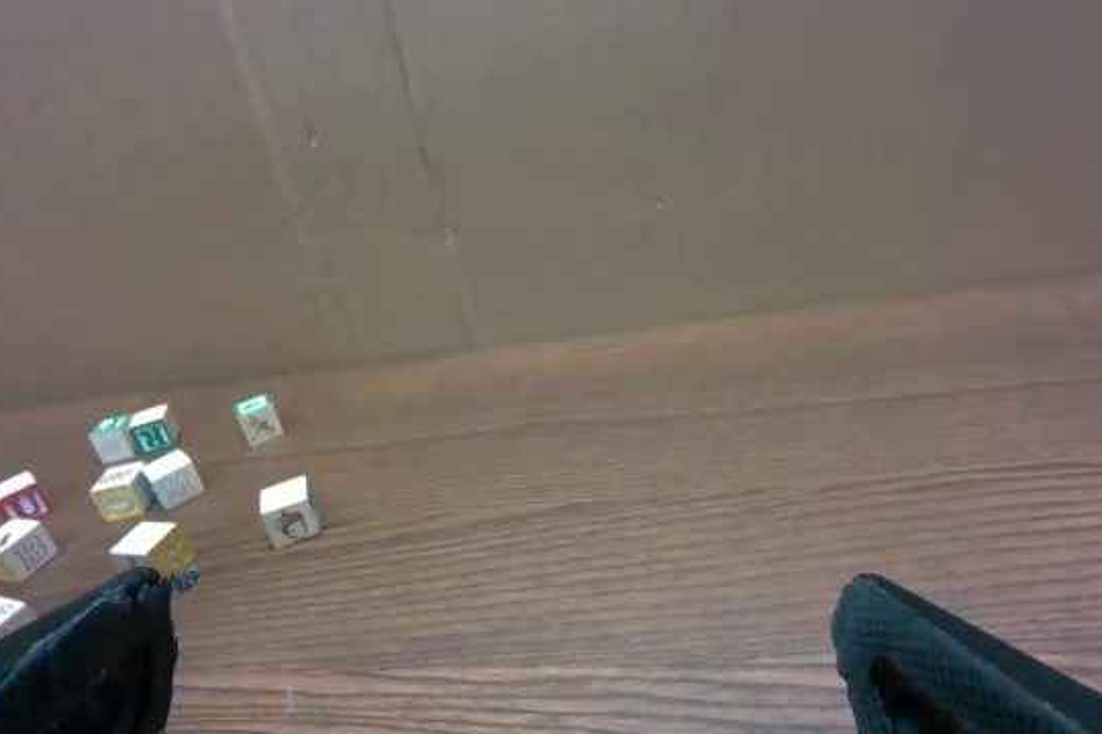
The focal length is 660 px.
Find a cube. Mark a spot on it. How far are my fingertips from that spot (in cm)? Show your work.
Where the fingertips would meet: at (519, 607), depth ≈ 9.5 cm
Cube: at (288, 506), depth ≈ 41.7 cm
Forward = object depth - fingertip depth = 41.7 - 9.5 = 32.2 cm
Right of the fingertips ≈ -14.6 cm
Down from the fingertips ≈ 5.5 cm
Distance = √(forward² + right² + down²) = √(32.2² + (-14.6)² + 5.5²) = 35.8 cm
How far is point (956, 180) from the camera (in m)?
0.53
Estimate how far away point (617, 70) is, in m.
0.53
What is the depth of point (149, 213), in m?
0.65
